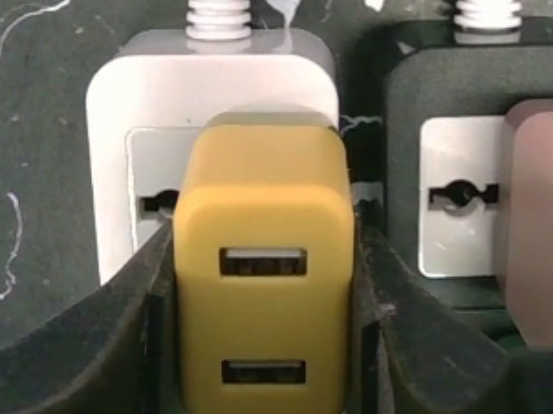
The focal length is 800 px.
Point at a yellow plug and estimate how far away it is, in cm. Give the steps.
Location: (264, 213)
Opposite edges: (176, 276), (350, 276)
Size in pixels = 350 - 176 = 174 px
Actual size ≈ 2.5 cm
Depth = focal length * actual size / size in pixels = 800 * 2.5 / 174 = 11.5 cm
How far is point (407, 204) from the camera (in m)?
0.159
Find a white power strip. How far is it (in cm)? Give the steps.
Location: (173, 83)
Opposite edges: (92, 179), (307, 33)
Size in pixels = sqrt((307 - 92)^2 + (179 - 33)^2) = 260 px
Actual size ≈ 5.3 cm
Depth = focal length * actual size / size in pixels = 800 * 5.3 / 260 = 16.3 cm
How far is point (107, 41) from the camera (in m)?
0.179
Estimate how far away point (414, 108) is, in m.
0.154
